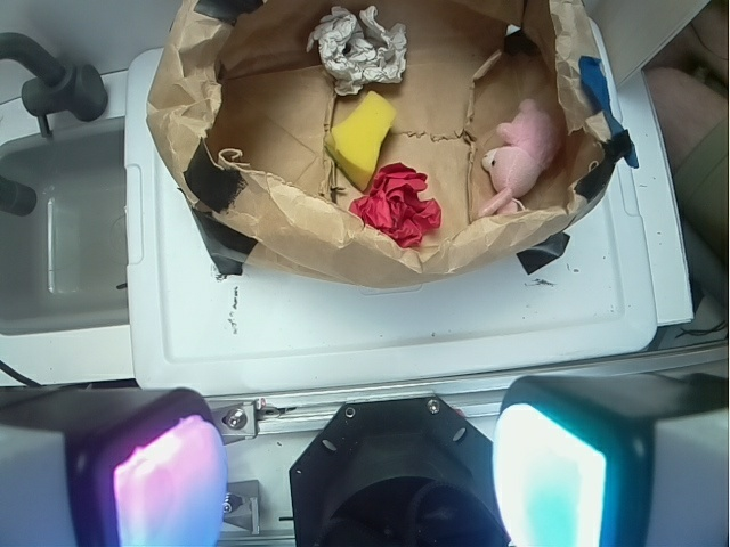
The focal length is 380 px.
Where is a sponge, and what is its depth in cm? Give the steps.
Position in the image: (362, 137)
Edges: (340, 167), (395, 112)
Span in the image = sqrt((395 - 340)**2 + (167 - 112)**2) = 78 px
Physical span ~ 5.6 cm
Distance = focal length * physical span / span in the image = 380 * 5.6 / 78 = 27.3 cm
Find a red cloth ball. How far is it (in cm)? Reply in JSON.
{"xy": [398, 204], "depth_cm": 24.5}
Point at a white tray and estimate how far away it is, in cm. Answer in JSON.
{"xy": [388, 325], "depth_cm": 28.9}
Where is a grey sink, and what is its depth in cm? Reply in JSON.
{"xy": [63, 244], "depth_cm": 31.5}
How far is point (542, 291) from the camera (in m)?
0.290
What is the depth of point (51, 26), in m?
0.272
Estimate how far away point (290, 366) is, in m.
0.288
